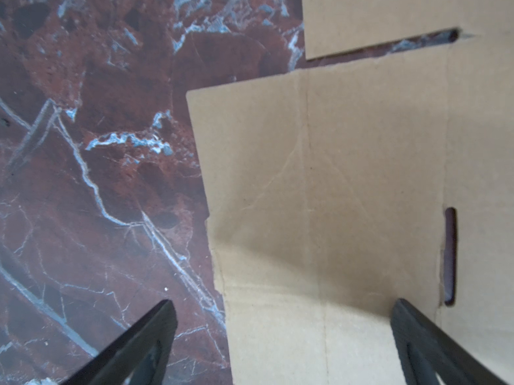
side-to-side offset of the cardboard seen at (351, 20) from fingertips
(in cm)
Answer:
right 2.7 cm
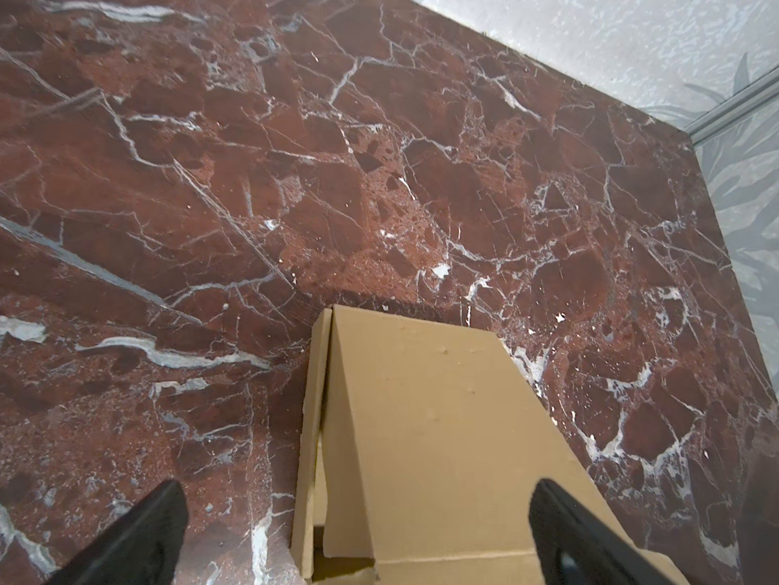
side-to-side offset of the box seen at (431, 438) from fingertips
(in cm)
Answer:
right 4.1 cm
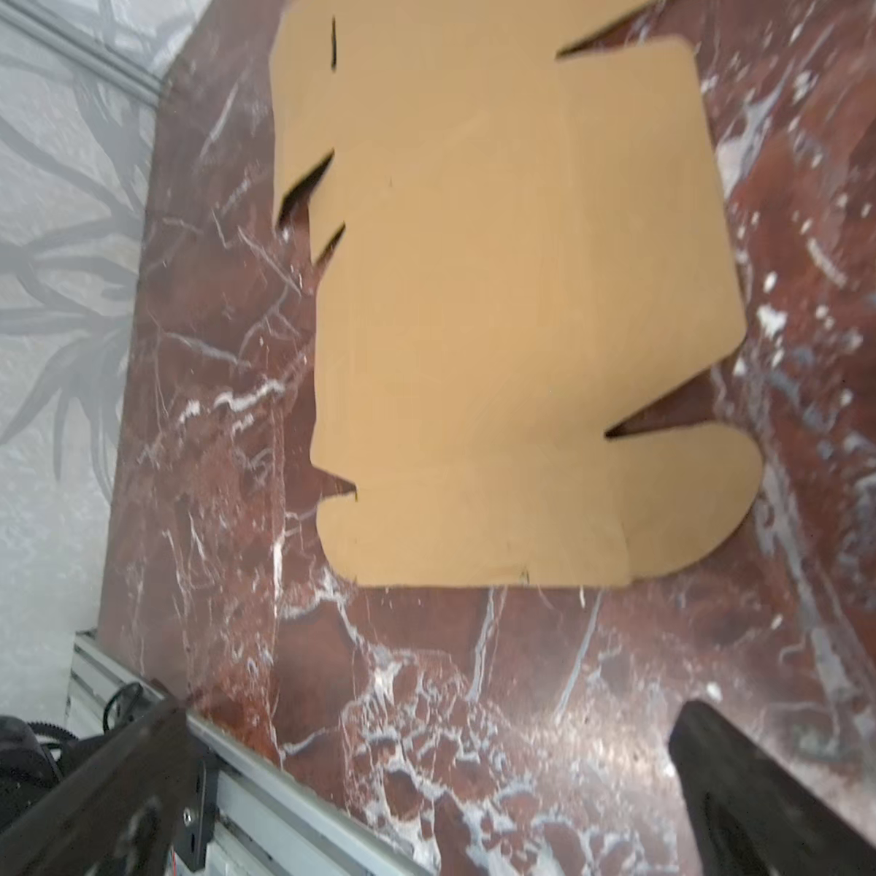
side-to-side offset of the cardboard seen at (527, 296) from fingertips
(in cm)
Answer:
right 4.8 cm
